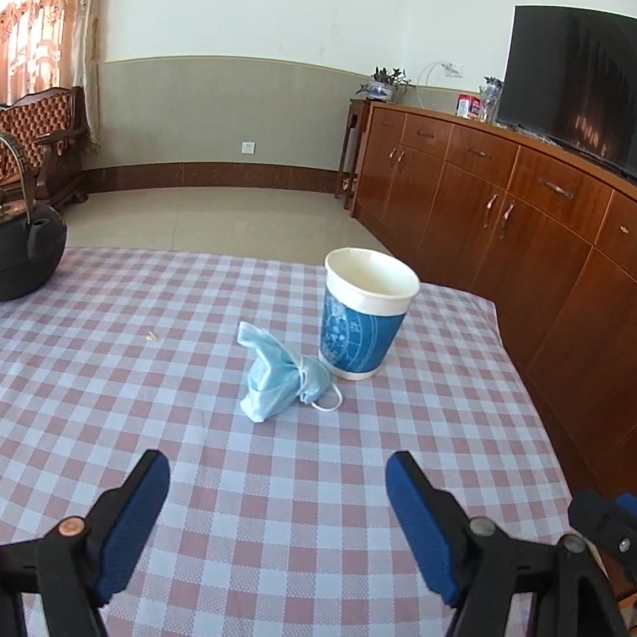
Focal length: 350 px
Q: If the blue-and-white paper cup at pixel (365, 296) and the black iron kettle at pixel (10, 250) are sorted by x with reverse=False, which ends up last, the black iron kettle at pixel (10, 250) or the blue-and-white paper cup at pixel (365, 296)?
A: the blue-and-white paper cup
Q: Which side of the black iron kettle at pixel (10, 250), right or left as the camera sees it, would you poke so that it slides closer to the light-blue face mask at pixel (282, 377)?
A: left
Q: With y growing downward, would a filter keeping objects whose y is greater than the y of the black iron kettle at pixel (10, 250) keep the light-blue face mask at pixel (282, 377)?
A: yes
